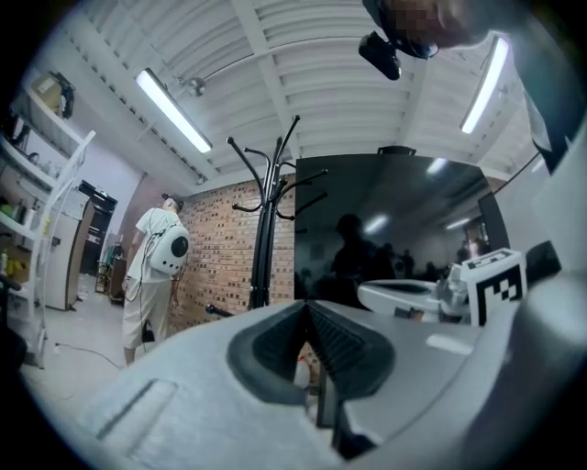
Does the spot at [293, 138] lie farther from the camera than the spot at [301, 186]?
yep
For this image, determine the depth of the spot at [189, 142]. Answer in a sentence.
The depth is 1.36 m.
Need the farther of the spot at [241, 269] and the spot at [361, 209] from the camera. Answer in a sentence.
That would be the spot at [241, 269].
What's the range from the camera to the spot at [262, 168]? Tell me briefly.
About 1.71 m.
